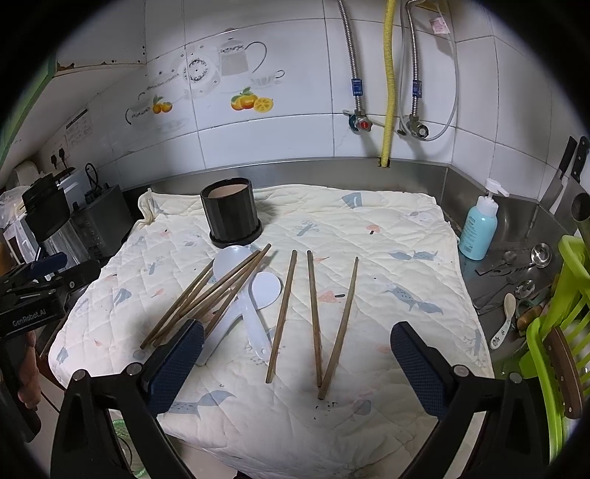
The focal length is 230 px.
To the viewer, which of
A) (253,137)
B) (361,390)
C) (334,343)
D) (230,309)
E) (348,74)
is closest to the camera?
(361,390)

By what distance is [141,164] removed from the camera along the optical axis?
20.44 inches

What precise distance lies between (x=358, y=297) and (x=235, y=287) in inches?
7.12

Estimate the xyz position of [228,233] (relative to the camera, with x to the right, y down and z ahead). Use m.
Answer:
(-0.129, -0.039, 0.419)

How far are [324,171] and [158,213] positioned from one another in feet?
1.591

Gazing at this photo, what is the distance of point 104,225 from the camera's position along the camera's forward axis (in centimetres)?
42.8

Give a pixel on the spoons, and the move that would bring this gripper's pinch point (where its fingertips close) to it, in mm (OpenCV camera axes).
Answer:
[257,294], offset (-58, 24, 202)

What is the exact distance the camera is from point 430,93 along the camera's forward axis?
36.3 cm

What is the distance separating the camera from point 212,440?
16.8 cm

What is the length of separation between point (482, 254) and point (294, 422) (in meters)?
0.442

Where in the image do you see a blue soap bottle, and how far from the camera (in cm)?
(479, 227), 31.8 cm

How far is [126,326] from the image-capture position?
289 mm

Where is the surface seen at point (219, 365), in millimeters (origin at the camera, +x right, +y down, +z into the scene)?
(-94, 137, 243)

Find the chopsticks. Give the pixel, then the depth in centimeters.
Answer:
(313,316), 29.1 centimeters

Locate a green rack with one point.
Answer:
[568, 331]

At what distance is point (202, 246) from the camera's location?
0.449 metres

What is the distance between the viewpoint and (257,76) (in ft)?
1.268

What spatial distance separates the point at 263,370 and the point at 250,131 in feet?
1.619

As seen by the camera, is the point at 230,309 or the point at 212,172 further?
the point at 212,172

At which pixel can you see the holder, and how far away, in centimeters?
(232,217), 40.0 centimeters

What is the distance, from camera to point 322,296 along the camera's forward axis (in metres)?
0.320

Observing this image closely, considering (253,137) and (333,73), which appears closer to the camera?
(333,73)
